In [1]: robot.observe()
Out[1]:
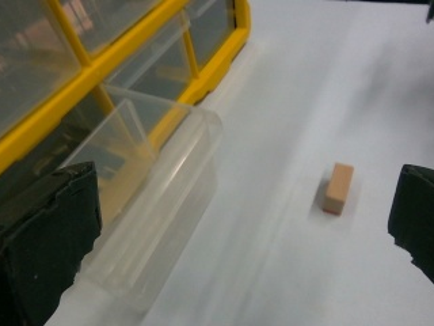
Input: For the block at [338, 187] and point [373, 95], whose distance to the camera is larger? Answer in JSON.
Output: {"answer": "point [373, 95]"}
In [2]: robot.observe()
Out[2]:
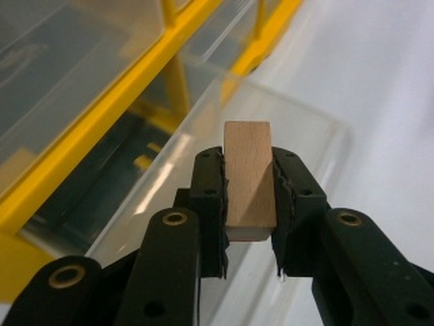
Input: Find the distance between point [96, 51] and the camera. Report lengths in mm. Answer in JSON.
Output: {"answer_mm": 115}
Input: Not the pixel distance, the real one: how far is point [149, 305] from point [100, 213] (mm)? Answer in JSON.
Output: {"answer_mm": 175}
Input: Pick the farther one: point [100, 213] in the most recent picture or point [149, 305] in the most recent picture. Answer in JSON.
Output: {"answer": "point [100, 213] in the most recent picture"}
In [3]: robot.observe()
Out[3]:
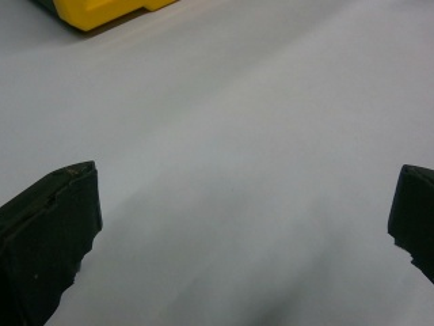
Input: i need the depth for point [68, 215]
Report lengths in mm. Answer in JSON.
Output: {"answer_mm": 74}
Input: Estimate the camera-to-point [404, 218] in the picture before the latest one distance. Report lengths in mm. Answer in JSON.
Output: {"answer_mm": 226}
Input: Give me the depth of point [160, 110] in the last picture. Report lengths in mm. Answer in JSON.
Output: {"answer_mm": 196}
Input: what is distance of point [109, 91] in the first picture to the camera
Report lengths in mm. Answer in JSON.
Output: {"answer_mm": 225}
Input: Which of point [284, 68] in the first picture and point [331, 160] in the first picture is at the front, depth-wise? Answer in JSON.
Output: {"answer": "point [331, 160] in the first picture"}
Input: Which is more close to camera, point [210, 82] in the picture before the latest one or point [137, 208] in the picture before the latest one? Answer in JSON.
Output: {"answer": "point [137, 208] in the picture before the latest one"}
